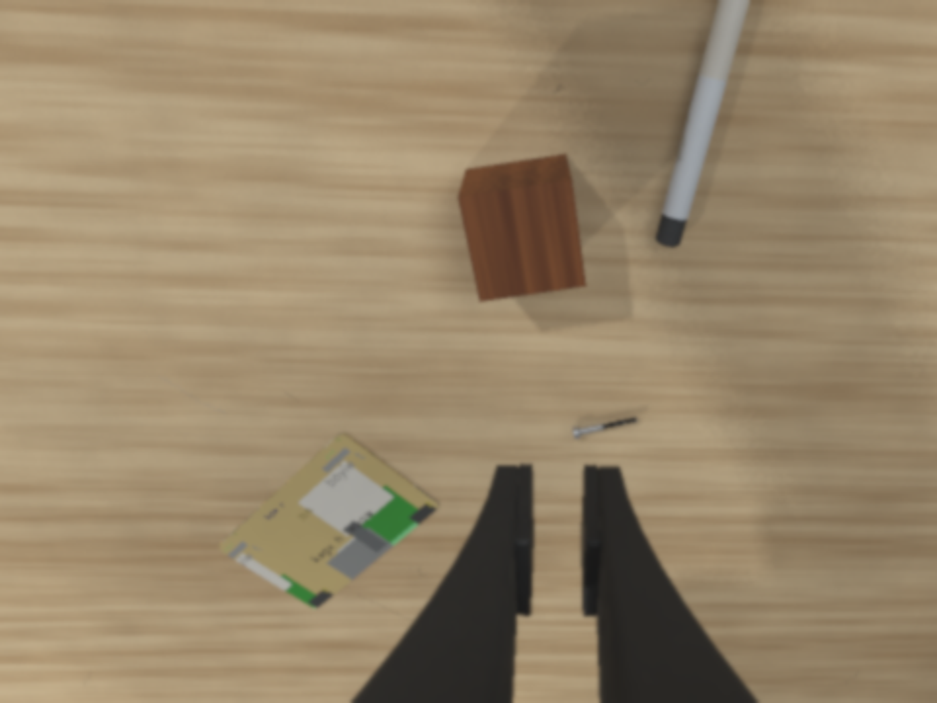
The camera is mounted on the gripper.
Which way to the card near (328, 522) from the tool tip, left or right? left
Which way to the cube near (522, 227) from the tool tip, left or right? left
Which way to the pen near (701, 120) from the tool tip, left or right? right
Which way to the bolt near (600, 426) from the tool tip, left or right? right
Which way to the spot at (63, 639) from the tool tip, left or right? left
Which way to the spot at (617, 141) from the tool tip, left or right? right
